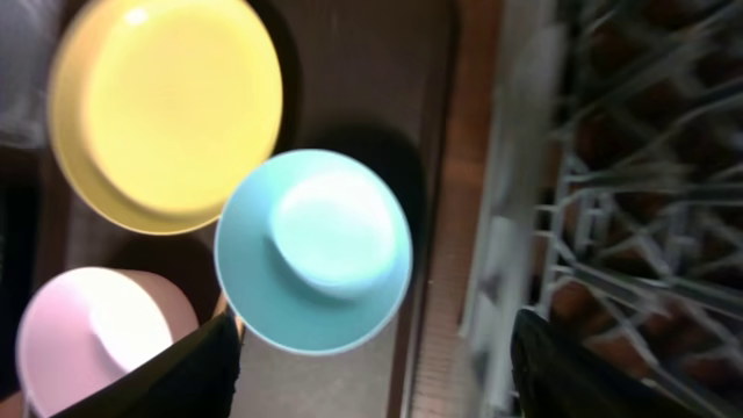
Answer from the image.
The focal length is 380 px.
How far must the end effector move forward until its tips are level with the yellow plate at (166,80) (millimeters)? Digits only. 222
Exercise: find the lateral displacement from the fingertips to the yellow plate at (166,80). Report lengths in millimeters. 152 to the left
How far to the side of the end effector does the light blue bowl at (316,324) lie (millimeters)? 34 to the left
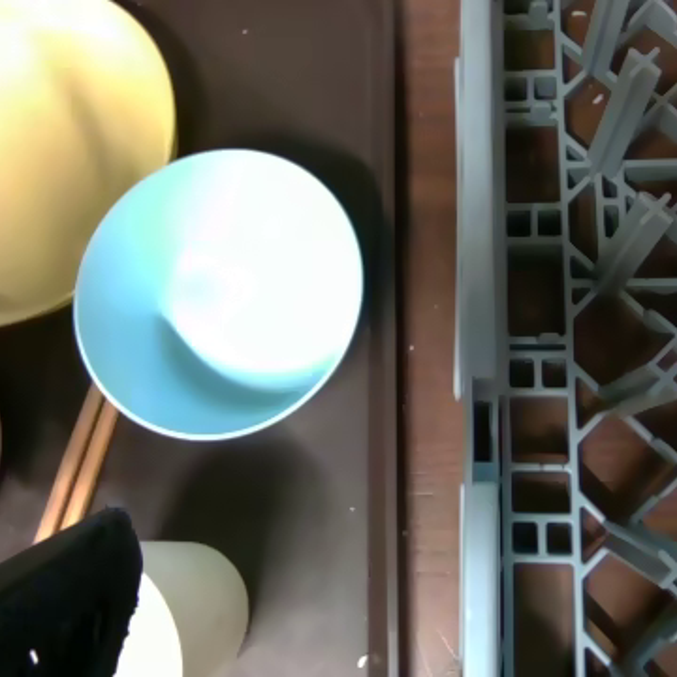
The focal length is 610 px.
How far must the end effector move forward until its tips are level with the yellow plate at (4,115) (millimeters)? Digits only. 264
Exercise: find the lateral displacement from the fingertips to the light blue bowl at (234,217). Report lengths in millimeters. 89 to the left
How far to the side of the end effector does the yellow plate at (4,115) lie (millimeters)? 224 to the left
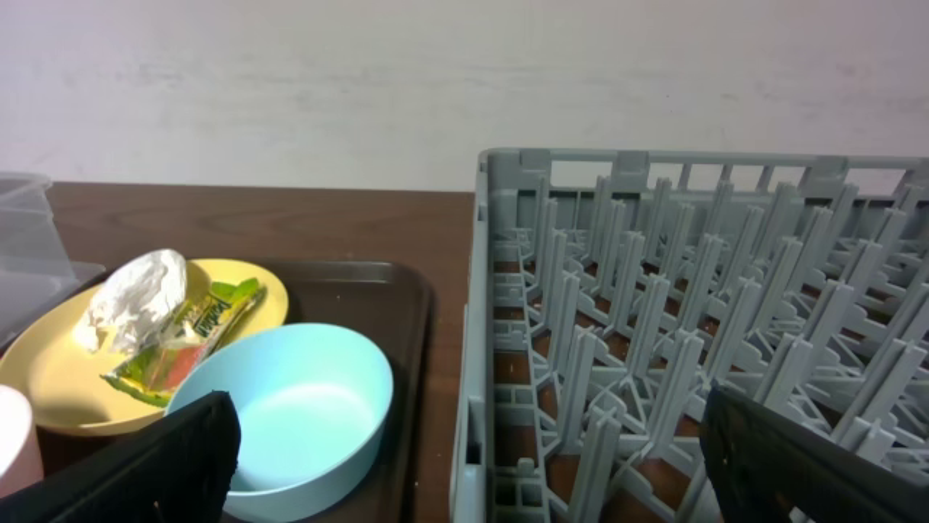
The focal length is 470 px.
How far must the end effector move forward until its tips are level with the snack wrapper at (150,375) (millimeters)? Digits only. 174
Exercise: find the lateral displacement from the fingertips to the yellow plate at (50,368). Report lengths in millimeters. 289 to the left
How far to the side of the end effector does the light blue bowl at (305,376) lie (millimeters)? 102 to the left
